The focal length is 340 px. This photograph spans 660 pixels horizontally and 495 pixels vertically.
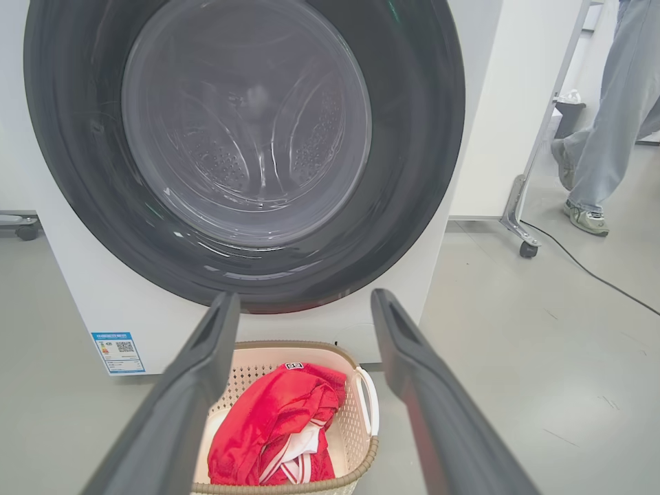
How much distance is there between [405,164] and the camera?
0.410m

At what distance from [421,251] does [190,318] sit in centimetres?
37.8

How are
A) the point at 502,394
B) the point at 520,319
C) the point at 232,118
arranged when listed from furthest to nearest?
1. the point at 520,319
2. the point at 502,394
3. the point at 232,118

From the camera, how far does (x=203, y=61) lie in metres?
0.390

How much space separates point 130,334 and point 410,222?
1.555ft

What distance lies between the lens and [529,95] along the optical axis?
1.012 metres

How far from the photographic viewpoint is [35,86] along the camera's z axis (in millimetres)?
320

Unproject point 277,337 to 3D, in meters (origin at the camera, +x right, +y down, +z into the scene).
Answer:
(-0.090, 0.155, 0.580)

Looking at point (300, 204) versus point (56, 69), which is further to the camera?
point (300, 204)

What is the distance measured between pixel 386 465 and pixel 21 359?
0.699 meters

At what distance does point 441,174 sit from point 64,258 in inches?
20.29

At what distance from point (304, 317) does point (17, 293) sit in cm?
74.6

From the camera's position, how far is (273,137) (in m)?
0.456

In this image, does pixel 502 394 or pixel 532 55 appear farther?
pixel 532 55

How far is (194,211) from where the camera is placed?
470mm

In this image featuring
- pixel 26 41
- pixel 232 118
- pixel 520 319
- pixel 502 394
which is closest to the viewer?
pixel 26 41

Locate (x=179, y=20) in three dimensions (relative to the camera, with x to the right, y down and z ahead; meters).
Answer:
(-0.161, -0.244, 0.344)

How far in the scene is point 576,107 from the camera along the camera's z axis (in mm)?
2866

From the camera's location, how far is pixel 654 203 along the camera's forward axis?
1.685 meters

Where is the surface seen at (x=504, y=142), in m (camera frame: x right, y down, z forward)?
(0.533, -0.321, 1.084)

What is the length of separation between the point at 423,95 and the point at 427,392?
0.353 metres

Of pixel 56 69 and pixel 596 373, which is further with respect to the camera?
pixel 596 373

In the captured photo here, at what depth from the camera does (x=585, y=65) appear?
282.1cm
